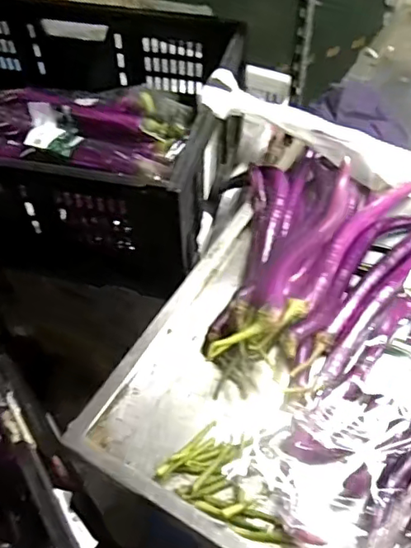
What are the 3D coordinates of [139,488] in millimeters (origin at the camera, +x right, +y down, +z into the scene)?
(-70, 225, 553)

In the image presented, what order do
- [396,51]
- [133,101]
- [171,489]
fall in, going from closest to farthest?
[171,489] → [133,101] → [396,51]

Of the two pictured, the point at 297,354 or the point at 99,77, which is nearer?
the point at 297,354

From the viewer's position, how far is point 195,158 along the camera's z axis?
0.674 metres

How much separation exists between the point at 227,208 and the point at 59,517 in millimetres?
587

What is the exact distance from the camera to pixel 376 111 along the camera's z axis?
0.883 metres

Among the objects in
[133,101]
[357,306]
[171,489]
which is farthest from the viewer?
[133,101]

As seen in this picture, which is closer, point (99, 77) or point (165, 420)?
point (165, 420)

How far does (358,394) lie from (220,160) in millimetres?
466

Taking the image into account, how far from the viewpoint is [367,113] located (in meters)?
0.879

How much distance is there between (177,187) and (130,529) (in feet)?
2.175

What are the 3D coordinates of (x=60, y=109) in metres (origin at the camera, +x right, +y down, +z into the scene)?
(-0.237, -0.267, 0.897)

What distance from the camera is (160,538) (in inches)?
37.75

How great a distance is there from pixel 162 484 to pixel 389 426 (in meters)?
0.254

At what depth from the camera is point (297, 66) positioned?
808mm

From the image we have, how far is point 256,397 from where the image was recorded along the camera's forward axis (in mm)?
627

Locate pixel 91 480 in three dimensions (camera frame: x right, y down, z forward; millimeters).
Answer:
(-204, 370, 941)

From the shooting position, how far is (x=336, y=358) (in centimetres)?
63.2

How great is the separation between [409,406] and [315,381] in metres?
0.103

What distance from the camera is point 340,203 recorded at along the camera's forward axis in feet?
2.477

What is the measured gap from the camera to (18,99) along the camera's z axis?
0.983m

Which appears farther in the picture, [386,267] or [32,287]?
[32,287]

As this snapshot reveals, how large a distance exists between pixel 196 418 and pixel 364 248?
32.3 cm
